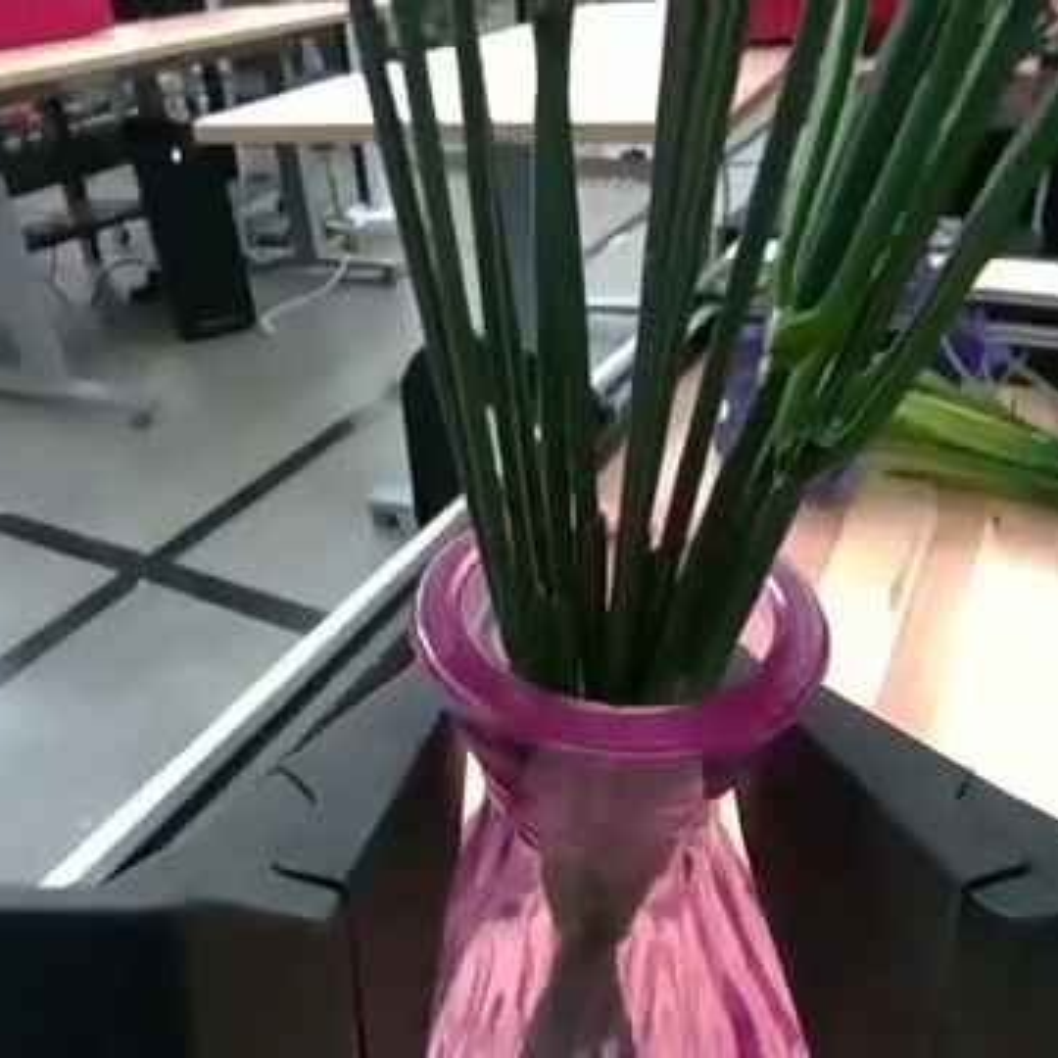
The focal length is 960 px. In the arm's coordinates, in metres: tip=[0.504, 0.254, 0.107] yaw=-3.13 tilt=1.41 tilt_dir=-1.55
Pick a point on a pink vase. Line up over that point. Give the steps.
Pink vase: at (609, 950)
Going straight down, the gripper lands at: (608, 702)
Offset right in the picture ≈ -0.002 m
Offset up in the picture ≈ -0.021 m
Picture right, in the arm's axes = (cos(yaw), sin(yaw)) = (cos(-3.13), sin(-3.13)) = (-1.000, -0.012)
Picture up, in the arm's axes = (-sin(yaw), cos(yaw)) = (0.012, -1.000)
Move = offset right × picture right + offset up × picture up = -0.002 × (-1.000, -0.012) + (-0.021) × (0.012, -1.000) = (0.002, 0.021) m
New position = tip + move = (0.504, 0.254) + (0.002, 0.021) = (0.506, 0.275) m
Length of the move = √(0.002² + 0.021²) = 0.021 m
Lined up before the move (within 0.02 m)? 0.021 ≥ 0.02, so no
